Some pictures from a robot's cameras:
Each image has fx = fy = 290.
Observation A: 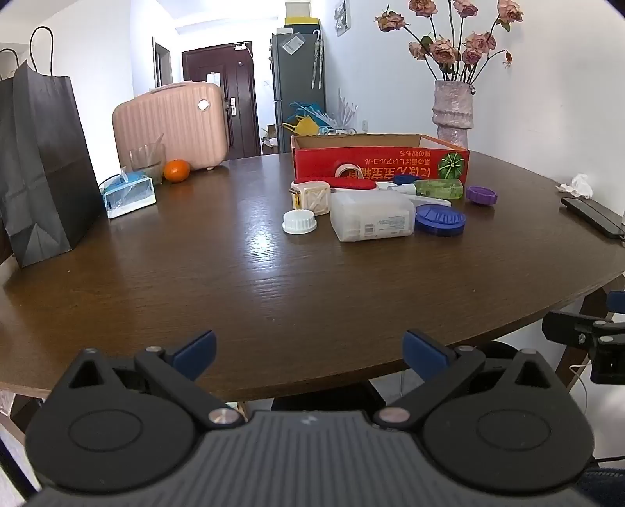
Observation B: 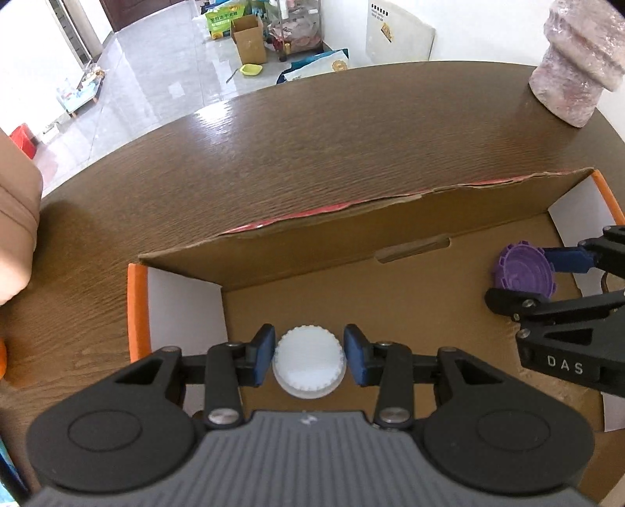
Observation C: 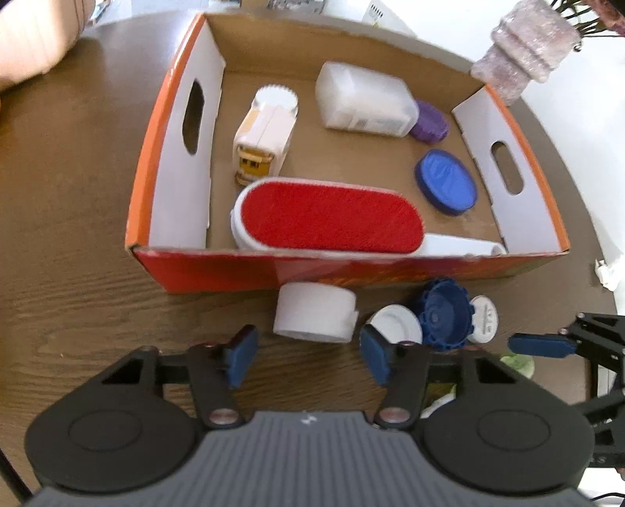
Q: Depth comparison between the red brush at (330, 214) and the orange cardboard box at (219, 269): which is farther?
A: The red brush.
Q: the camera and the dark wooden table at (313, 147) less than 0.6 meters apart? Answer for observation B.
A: Yes.
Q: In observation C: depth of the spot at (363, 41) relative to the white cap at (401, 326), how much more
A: About 0.038 meters.
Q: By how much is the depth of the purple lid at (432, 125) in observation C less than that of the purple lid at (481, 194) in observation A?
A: 0.129 meters.
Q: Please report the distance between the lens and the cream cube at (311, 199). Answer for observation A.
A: About 0.365 meters.
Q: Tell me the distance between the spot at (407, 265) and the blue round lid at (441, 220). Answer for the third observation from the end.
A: About 0.095 meters.
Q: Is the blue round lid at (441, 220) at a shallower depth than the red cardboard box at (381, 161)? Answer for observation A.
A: Yes.
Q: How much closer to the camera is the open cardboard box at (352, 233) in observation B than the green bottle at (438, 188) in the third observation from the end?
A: 0.252 meters.
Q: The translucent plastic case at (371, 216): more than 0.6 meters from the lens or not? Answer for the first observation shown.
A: No.
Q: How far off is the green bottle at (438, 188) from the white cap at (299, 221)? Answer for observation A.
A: About 0.231 meters.
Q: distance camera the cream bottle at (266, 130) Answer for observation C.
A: About 0.172 meters.
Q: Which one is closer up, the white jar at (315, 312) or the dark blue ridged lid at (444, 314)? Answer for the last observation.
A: The white jar.
